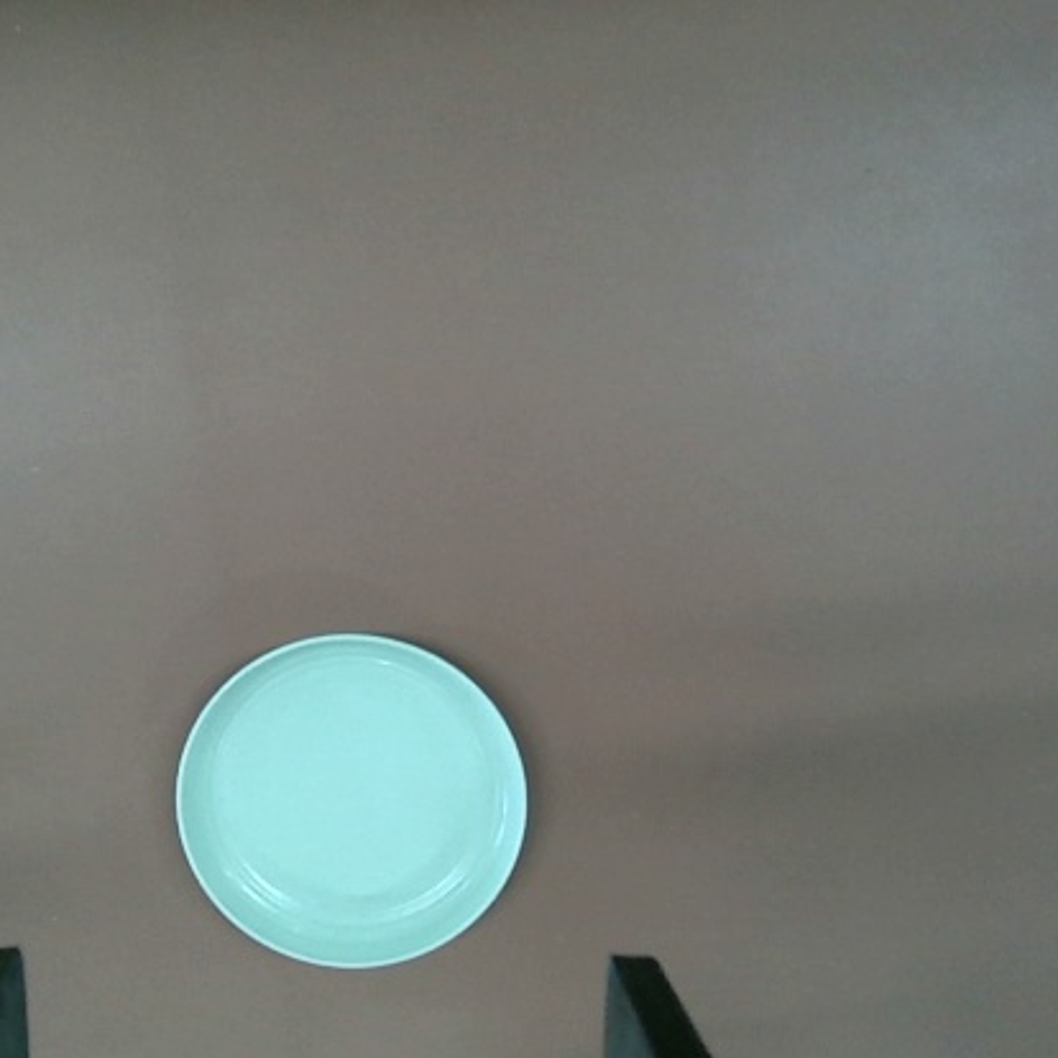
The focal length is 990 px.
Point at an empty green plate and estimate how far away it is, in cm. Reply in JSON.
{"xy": [353, 801], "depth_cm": 57.6}
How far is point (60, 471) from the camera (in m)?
0.555
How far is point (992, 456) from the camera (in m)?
0.540
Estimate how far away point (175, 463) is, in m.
0.553
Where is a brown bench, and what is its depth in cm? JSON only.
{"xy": [716, 333], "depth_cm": 53.3}
